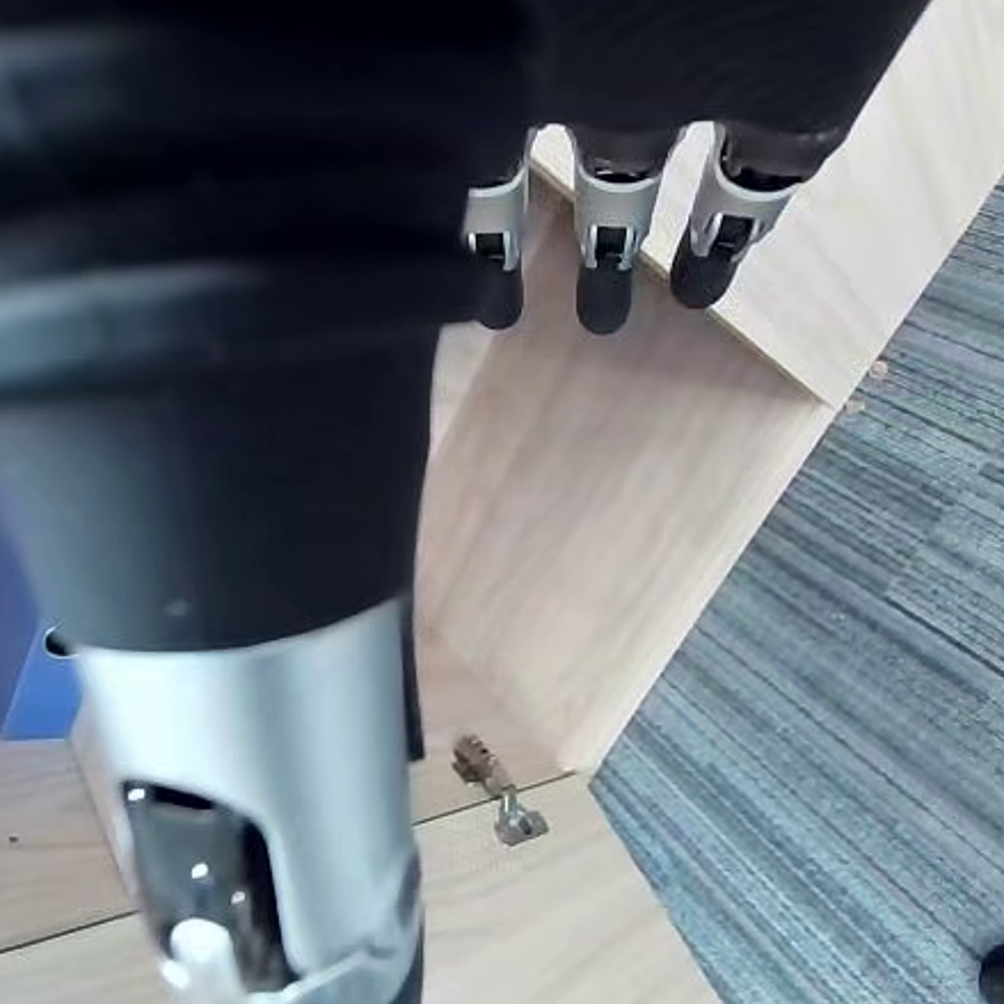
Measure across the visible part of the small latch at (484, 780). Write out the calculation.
Actual size ≈ 9.5 cm
Edge pixels: (456, 744), (529, 838)
Size in the image = √((529 − 456)² + (838 − 744)²) = 119 px
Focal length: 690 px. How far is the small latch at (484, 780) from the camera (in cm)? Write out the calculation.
Depth = focal length × actual size / size in the image = 690 × 9.5 / 119 = 55.1 cm
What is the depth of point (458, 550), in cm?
78.0
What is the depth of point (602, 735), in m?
0.675
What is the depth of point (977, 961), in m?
0.501
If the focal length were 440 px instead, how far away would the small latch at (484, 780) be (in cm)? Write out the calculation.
Depth = focal length × actual size / size in the image = 440 × 9.5 / 119 = 35.1 cm
